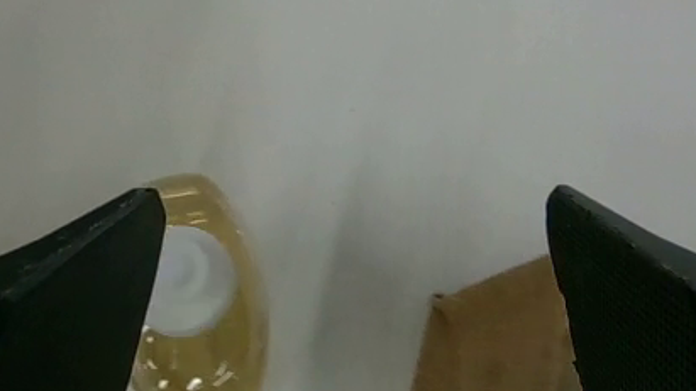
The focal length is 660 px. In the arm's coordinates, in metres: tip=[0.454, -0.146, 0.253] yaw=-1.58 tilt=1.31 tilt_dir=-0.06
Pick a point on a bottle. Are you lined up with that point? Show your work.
Bottle: at (202, 356)
Going straight down, the gripper lands at: (275, 334)
Offset right in the picture ~ -0.033 m
Offset up in the picture ~ -0.025 m
Picture right, in the arm's axes = (cos(yaw), sin(yaw)) = (cos(-1.58), sin(-1.58)) = (-0.009, -1.000)
Picture up, in the arm's axes = (-sin(yaw), cos(yaw)) = (1.000, -0.009)
Move = offset right * picture right + offset up * picture up = -0.033 * (-0.009, -1.000) + (-0.025) * (1.000, -0.009) = (-0.025, 0.033) m
New position = tip + move = (0.454, -0.146) + (-0.025, 0.033) = (0.429, -0.113) m
Length of the move = sqrt((-0.025)**2 + 0.033**2) = 0.041 m
Lined up (within 0.02 m)? 0.041 >= 0.02, so no
